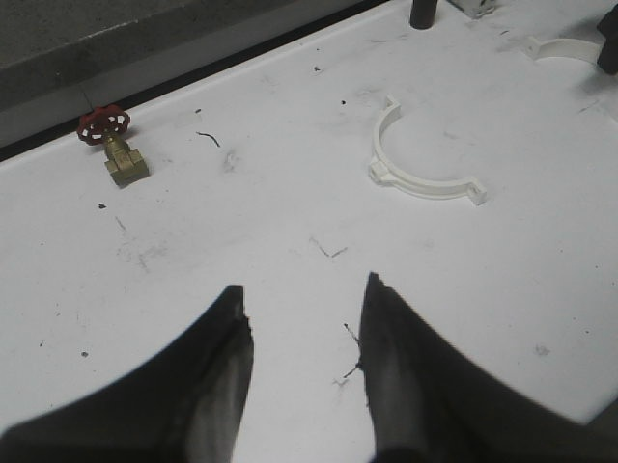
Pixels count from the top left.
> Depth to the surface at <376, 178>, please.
It's 451 millimetres away.
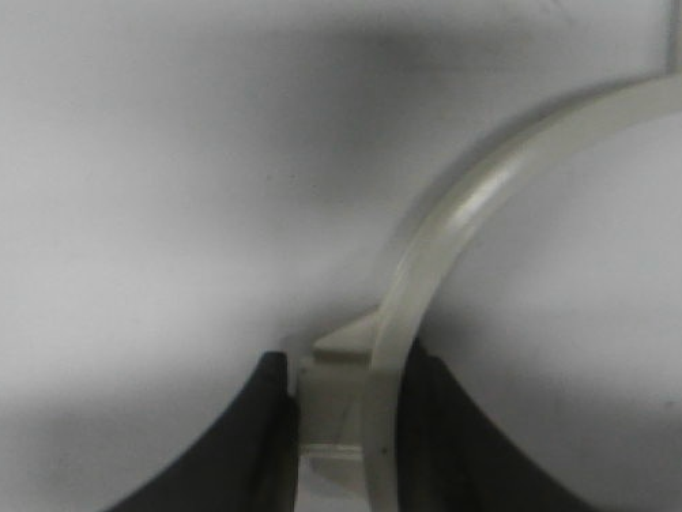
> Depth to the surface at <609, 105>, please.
It's 113 millimetres away.
